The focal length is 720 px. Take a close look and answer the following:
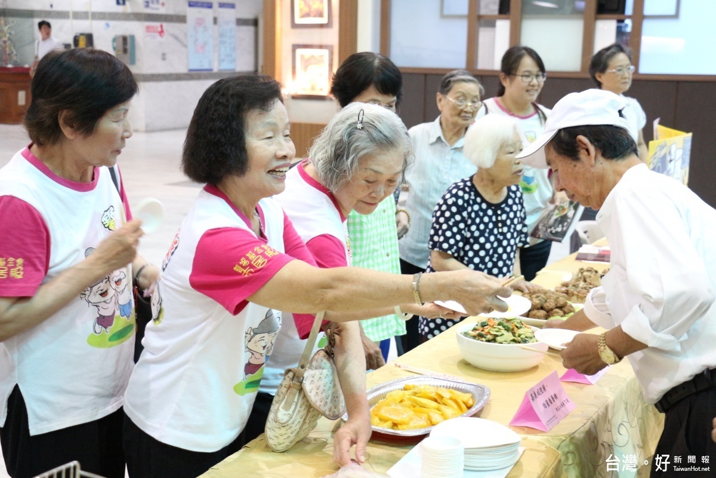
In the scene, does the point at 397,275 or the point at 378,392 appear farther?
the point at 378,392

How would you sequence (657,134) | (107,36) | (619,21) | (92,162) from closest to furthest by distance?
(92,162) < (657,134) < (619,21) < (107,36)

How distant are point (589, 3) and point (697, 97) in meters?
1.42

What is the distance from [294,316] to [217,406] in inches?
12.4

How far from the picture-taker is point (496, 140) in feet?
9.72

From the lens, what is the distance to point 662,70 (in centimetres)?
720

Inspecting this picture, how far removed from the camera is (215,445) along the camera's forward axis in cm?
162

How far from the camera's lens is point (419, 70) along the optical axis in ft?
25.3

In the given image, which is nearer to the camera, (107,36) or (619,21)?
(619,21)

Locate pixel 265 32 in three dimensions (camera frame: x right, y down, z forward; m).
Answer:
(-1.03, -2.29, 7.96)

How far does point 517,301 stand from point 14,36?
1592cm

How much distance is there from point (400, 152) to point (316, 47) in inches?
243

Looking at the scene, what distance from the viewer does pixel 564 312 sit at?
260 cm

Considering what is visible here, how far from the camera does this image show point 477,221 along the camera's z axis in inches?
116

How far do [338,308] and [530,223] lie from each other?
8.73 ft

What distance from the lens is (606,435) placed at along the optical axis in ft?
6.73

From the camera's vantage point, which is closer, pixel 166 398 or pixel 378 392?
pixel 166 398

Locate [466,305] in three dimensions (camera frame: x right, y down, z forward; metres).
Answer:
(0.22, 0.13, 1.44)

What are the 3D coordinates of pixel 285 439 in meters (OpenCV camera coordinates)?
(-0.16, 0.45, 1.62)

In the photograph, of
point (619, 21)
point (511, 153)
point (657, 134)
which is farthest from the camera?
point (619, 21)

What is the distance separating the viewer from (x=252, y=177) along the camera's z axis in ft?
5.25

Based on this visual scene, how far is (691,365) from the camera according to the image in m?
1.71

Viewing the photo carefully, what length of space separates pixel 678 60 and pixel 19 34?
45.0 feet
